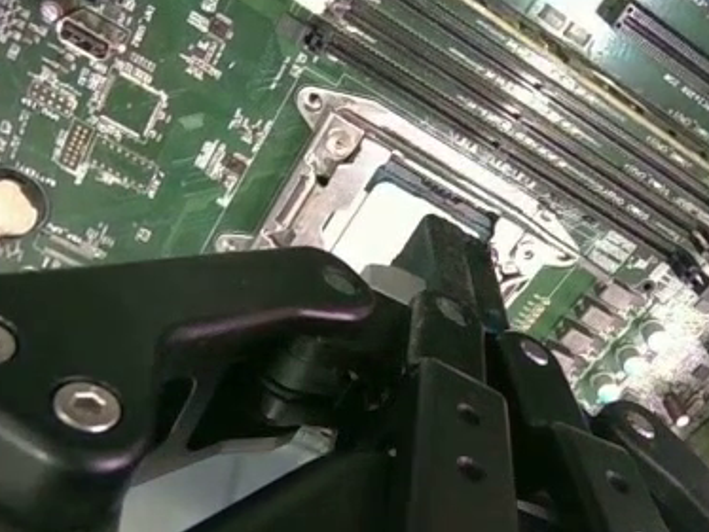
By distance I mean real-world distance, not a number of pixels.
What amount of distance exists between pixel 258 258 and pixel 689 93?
0.17m

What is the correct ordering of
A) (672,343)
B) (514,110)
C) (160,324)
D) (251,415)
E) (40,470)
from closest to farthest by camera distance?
1. (40,470)
2. (160,324)
3. (251,415)
4. (514,110)
5. (672,343)

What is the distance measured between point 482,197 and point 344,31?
0.07 metres

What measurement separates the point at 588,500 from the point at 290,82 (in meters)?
0.17

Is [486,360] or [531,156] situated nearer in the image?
[486,360]

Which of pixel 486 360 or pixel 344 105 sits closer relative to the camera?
pixel 486 360

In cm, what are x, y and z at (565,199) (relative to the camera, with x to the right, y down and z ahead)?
(6.7, -2.1, 23.6)

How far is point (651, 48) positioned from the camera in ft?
0.69

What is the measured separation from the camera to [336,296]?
10.9 cm

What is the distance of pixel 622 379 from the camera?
27.1 cm

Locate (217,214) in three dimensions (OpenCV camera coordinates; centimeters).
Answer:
(-4.4, -1.6, 24.8)

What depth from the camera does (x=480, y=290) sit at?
0.14m

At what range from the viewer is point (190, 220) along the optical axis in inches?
9.83

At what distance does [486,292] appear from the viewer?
0.14 meters

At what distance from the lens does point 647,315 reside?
258 mm

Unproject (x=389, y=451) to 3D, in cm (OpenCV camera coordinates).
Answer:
(0.4, 2.2, 8.9)

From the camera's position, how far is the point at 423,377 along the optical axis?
0.313ft

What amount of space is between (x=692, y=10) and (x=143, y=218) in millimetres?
179

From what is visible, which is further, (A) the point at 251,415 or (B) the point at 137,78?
(B) the point at 137,78

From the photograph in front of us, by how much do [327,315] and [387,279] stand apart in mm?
32

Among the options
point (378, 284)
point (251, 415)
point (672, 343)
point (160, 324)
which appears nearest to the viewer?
point (160, 324)

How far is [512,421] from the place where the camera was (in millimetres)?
106

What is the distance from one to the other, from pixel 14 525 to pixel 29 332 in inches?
0.74
